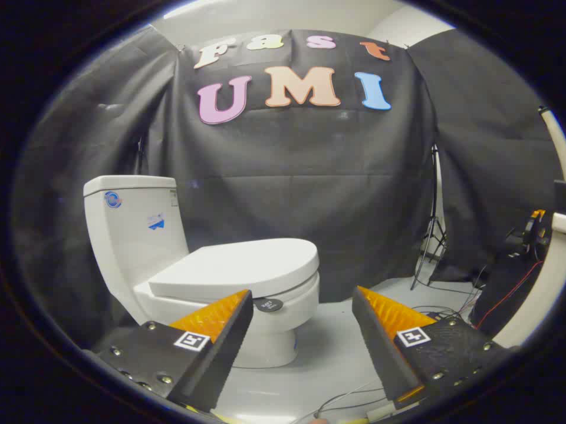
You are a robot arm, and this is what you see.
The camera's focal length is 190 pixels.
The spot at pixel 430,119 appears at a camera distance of 710 mm.
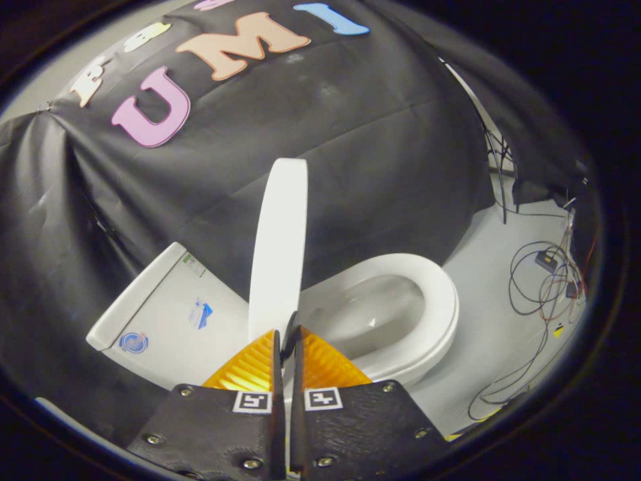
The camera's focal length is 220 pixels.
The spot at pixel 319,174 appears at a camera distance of 624 mm.
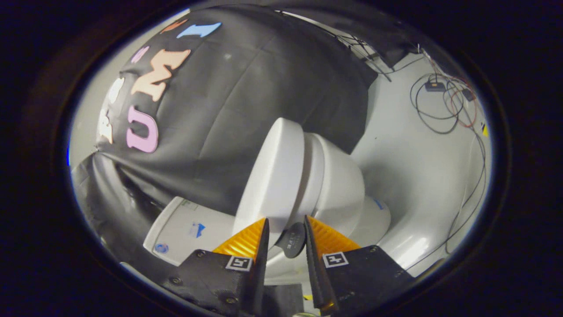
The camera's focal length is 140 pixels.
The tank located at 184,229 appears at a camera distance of 307 mm.
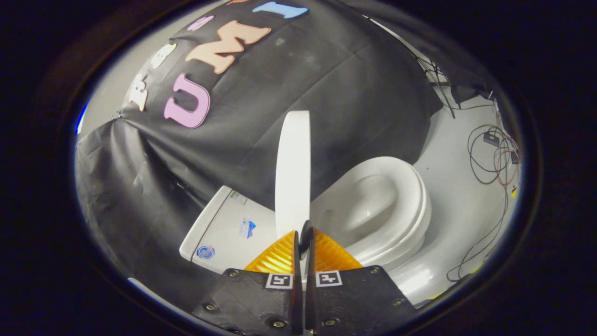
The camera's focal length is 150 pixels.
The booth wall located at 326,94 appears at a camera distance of 537 mm.
